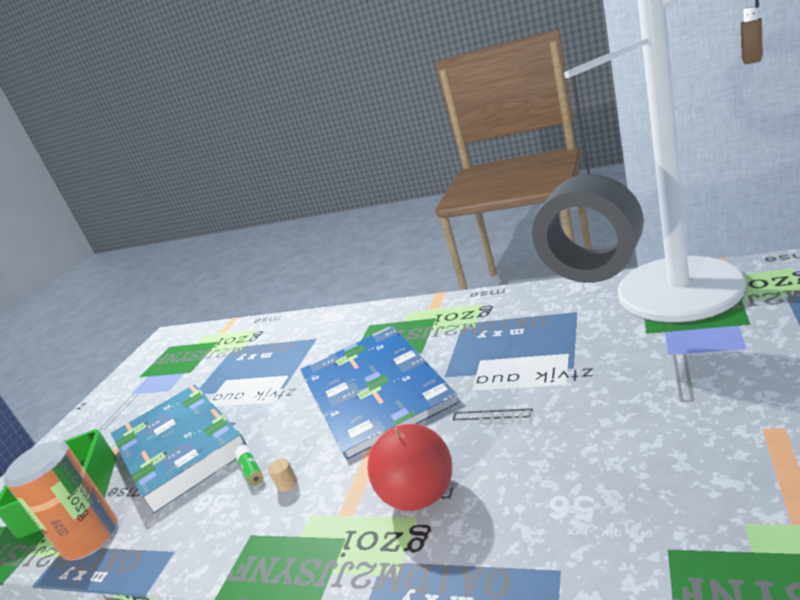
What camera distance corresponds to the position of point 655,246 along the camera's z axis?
183.3cm

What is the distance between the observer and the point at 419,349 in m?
0.866

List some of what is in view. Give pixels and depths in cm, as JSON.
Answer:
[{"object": "book", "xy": [176, 446], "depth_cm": 77.9}, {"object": "cylinder", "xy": [282, 474], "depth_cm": 67.9}]

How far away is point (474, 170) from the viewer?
2.258 m

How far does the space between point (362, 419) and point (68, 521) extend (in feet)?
1.090

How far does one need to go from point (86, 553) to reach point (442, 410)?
0.424 meters

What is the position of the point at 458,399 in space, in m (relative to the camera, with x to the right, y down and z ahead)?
(0.070, 0.119, 0.742)

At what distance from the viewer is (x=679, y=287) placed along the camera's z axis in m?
0.788

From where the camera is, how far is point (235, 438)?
75.9cm

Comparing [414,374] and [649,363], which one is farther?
[414,374]

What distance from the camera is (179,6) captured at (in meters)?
3.478

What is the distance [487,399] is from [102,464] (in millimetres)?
500

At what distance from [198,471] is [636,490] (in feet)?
1.610

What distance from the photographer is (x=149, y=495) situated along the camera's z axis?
715 mm

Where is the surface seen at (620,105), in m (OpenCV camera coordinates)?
(0.589, -0.520, 1.660)

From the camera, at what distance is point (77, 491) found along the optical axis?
26.29 inches

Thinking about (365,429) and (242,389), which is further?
(242,389)

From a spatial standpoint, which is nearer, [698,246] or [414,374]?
[414,374]
